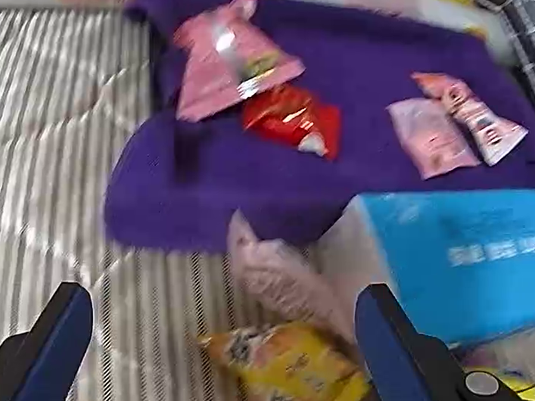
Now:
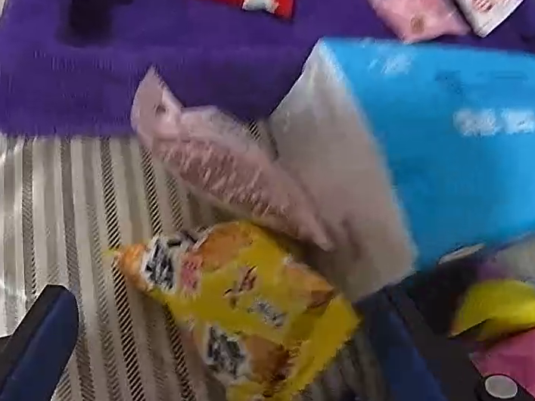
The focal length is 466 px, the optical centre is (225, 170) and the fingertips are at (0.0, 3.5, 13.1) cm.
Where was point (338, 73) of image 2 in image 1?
[368, 222]
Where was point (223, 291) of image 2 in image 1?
[284, 368]
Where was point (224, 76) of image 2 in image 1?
[286, 213]
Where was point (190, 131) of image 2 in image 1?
[264, 260]
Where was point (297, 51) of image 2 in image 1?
[340, 194]
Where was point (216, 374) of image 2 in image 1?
out of view
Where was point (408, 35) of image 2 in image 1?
[427, 170]
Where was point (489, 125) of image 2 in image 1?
[475, 256]
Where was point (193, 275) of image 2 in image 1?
[263, 357]
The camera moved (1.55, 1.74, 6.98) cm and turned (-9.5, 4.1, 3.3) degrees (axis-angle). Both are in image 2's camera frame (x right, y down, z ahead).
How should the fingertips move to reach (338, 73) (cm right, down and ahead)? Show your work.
Same point in image 1: (368, 222)
Lens distortion: too large to triangulate
Depth by eye ≈ 15.1 cm
Right of the camera ≈ 3.8 cm
Down from the camera ≈ -3.3 cm
From the fingertips = (right, down, depth) - fingertips = (3.8, -3.3, 15.1) - (0.0, 3.5, 13.1) = (3.8, -6.8, 2.0) cm
Between the fingers? no
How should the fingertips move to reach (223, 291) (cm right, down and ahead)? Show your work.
Same point in image 1: (284, 368)
Lens distortion: too large to triangulate
Depth by eye ≈ 11.8 cm
Right of the camera = (x - centre x) * depth / focal length = (223 - 225) * 11.8 / 466 = -0.1 cm
Down from the camera = (y - centre y) * depth / focal length = (291 - 170) * 11.8 / 466 = 3.1 cm
From the fingertips = (right, down, depth) - fingertips = (-0.1, 3.1, 11.8) - (0.0, 3.5, 13.1) = (-0.1, -0.4, -1.3) cm
Between the fingers? yes
